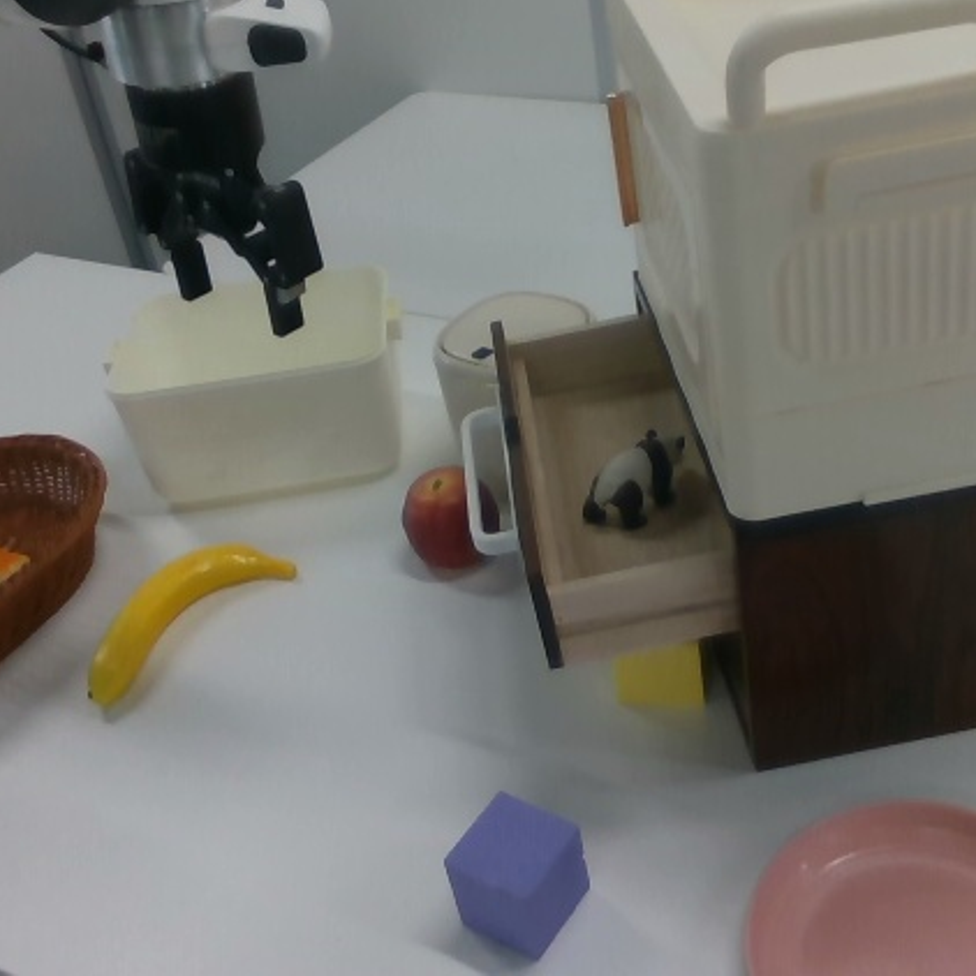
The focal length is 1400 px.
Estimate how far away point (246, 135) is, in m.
0.84
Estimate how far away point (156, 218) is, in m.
0.93
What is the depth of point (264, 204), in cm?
83.2
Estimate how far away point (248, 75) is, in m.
0.84
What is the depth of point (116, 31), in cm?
78.7
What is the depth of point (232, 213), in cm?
86.1
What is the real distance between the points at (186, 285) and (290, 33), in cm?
21.3
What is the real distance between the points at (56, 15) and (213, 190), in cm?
17.5
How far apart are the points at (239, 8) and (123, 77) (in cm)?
7.8
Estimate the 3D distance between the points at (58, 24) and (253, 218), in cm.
19.0
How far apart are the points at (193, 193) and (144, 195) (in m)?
0.05
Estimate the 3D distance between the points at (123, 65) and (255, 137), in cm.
8.7
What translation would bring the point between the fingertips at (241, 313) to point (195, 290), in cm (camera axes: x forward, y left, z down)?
1.9, 3.6, -1.7
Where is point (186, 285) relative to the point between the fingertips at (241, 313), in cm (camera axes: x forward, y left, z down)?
1.1, 4.0, -1.9
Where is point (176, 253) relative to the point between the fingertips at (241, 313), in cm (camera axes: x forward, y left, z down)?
0.0, 4.3, -4.0
